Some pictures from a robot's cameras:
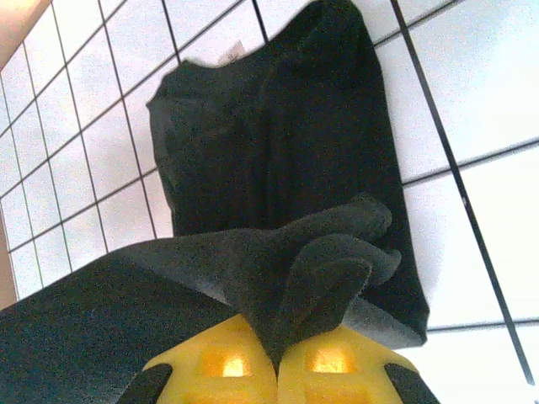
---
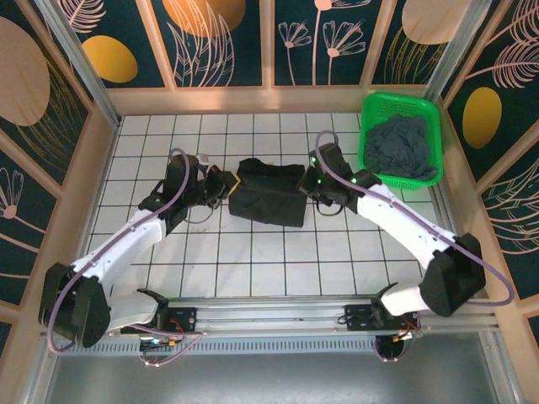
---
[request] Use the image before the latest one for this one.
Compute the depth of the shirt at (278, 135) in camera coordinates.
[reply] approximately 26.1 centimetres
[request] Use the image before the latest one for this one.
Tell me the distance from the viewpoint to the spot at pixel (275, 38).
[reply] approximately 27.0 centimetres
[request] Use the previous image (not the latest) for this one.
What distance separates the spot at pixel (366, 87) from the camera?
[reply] approximately 23.4 centimetres
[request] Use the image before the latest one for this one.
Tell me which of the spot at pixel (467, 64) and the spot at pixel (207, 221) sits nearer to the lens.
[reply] the spot at pixel (467, 64)
